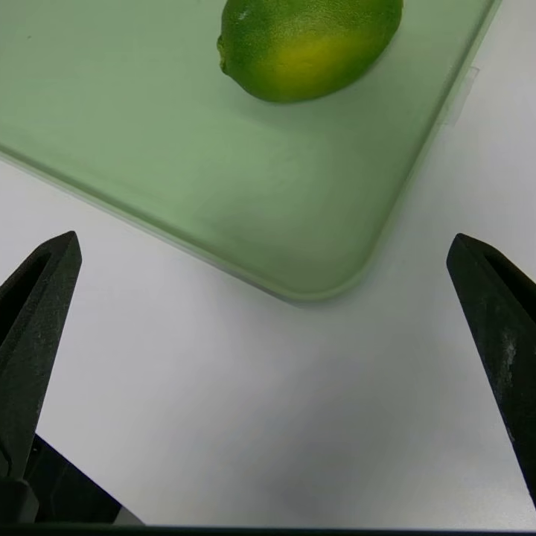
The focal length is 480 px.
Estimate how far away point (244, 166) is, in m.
0.27
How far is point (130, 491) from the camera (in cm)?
26.5
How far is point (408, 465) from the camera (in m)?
0.22
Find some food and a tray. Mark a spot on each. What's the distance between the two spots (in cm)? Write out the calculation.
Food: at (301, 45), depth ≈ 20.9 cm
Tray: at (79, 84), depth ≈ 32.2 cm
Gap in the image plane ≈ 13.2 cm
Depth gap = 32.2 − 20.9 = 11.3 cm
Total distance = √(gap in the image plane² + depth gap²) = √(13.2² + 11.3²) = 17.4 cm
